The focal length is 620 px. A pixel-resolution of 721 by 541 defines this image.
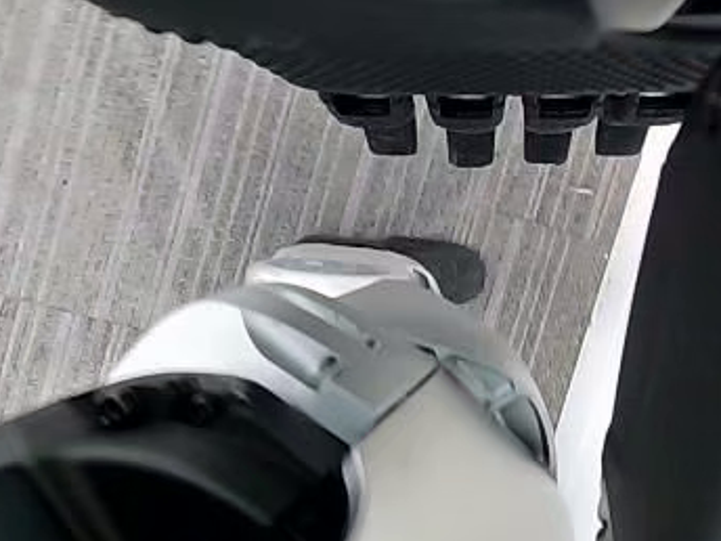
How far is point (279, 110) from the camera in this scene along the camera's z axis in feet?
2.06

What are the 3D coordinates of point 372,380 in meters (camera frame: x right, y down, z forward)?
(0.003, 0.021, 0.121)

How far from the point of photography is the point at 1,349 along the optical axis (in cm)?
68.5

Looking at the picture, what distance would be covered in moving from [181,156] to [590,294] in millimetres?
421

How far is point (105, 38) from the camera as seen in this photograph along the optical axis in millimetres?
633

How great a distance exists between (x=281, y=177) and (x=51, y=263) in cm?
22.7

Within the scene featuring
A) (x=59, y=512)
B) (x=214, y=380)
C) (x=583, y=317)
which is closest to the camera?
(x=59, y=512)

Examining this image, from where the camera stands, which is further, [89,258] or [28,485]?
[89,258]

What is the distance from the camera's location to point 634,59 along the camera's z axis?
6.2cm

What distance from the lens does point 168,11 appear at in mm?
66

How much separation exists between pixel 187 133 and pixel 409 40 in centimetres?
60.2

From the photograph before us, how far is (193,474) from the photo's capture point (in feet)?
0.27

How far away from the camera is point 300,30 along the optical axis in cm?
6.6

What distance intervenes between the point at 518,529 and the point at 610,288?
1.793ft

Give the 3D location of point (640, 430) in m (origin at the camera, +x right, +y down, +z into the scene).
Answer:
(0.029, 0.017, 0.062)

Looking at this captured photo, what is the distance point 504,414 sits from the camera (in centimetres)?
17.4

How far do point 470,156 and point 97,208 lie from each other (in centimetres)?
56.3

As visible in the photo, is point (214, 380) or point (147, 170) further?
point (147, 170)

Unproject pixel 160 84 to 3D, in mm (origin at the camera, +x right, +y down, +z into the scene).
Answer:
(-179, -173, 634)

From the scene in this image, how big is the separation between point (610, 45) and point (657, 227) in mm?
20

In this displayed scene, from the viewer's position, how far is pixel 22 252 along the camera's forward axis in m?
0.67

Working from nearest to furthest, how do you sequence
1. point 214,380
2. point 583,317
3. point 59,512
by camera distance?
point 59,512
point 214,380
point 583,317
